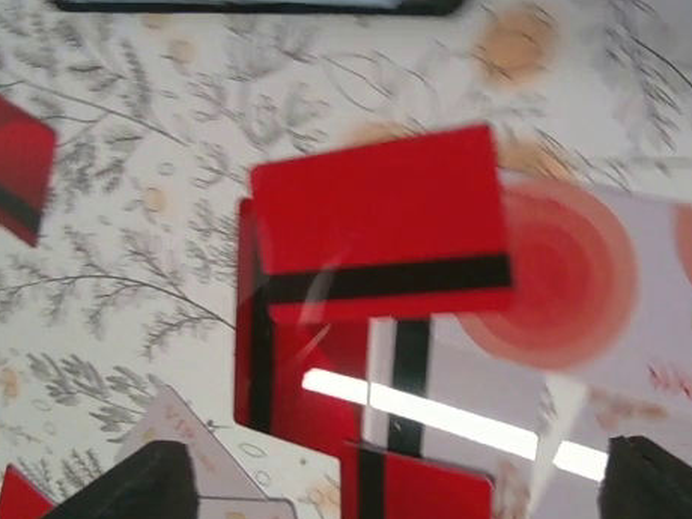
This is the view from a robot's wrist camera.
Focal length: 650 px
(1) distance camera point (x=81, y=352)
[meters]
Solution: Point (x=81, y=352) sits about 0.280 meters away.
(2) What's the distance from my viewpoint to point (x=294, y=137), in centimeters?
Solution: Roughly 20.9 centimeters from the viewpoint.
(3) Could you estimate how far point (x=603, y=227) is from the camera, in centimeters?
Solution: Point (x=603, y=227) sits about 16.8 centimeters away.
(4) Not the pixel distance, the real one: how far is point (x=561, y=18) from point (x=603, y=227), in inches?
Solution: That's roughly 2.2 inches.
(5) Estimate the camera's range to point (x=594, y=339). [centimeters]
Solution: Roughly 17.4 centimeters from the viewpoint.
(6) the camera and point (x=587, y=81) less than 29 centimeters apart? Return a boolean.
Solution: true
